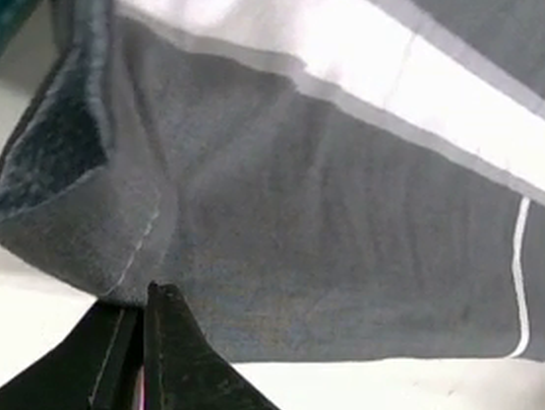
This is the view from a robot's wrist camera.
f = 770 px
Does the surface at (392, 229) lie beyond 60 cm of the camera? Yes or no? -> No.
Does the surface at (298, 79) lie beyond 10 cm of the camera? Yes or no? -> Yes.
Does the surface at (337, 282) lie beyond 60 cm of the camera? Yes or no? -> No.
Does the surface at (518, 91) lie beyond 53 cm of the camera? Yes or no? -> No.
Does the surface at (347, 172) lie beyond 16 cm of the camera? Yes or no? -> Yes.
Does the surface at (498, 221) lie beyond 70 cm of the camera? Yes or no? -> No.
